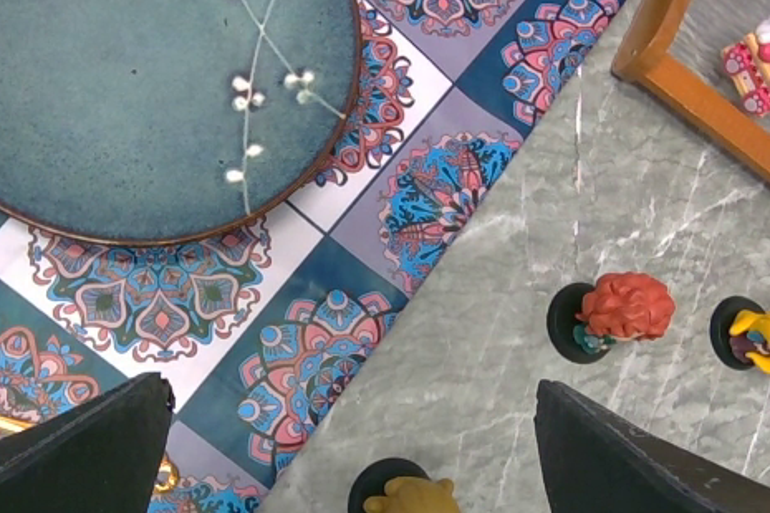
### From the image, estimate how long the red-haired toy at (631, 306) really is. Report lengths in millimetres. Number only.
68

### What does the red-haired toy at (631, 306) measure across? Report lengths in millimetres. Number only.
33

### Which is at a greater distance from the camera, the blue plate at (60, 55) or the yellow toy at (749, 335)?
yellow toy

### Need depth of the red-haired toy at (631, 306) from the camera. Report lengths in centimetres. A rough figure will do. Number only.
32

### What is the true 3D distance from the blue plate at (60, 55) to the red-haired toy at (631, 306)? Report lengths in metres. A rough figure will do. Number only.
0.30

